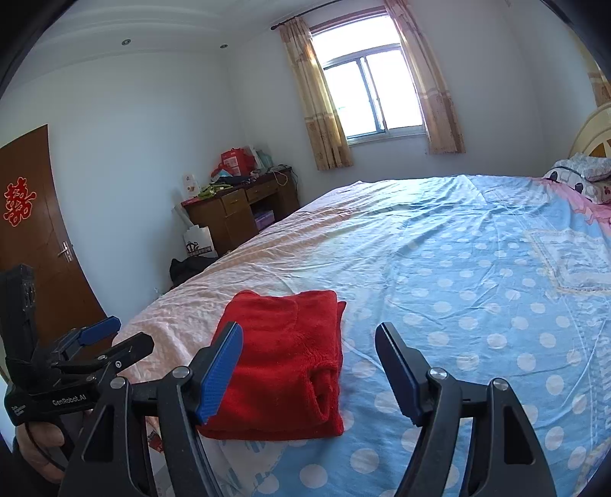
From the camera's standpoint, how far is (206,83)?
79.18 inches

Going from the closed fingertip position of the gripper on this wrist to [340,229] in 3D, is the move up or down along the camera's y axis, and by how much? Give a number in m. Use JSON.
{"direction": "up", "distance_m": 0.145}

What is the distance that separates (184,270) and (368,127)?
87.86 inches

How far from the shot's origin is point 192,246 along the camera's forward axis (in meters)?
2.035

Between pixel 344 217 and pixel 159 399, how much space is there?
842mm

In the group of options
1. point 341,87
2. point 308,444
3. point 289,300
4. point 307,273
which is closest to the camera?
point 308,444

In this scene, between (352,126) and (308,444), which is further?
(352,126)

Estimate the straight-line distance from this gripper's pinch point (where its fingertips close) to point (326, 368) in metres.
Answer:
0.124

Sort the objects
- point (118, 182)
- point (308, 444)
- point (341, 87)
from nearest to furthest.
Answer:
point (308, 444) → point (118, 182) → point (341, 87)

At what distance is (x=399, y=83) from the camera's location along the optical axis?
5.437 feet

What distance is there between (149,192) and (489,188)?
247.0cm

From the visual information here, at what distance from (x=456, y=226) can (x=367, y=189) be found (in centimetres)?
80.9

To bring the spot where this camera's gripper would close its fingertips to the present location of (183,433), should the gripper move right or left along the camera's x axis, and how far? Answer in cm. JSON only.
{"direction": "left", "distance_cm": 3.8}

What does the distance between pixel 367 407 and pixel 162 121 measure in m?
2.621

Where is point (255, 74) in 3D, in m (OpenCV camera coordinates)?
(-0.652, -2.345, 2.161)

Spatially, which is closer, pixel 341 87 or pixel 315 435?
pixel 315 435

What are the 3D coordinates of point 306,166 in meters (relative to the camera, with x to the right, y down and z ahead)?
(-0.019, -1.089, 2.492)

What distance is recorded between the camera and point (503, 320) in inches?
9.63

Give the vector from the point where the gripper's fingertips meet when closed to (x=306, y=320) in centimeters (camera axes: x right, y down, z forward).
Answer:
(-0.3, 4.2, 18.8)

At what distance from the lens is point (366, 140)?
6.766 ft

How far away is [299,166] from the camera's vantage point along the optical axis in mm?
2530

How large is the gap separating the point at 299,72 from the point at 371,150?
3.860 ft

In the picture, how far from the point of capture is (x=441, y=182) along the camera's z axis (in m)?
1.092

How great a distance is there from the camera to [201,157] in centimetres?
214.7

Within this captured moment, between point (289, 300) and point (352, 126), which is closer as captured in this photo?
point (289, 300)

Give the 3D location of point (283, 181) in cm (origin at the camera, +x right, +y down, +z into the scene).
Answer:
(-26.9, -89.7, 246.0)

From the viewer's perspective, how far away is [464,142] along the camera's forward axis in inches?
60.91
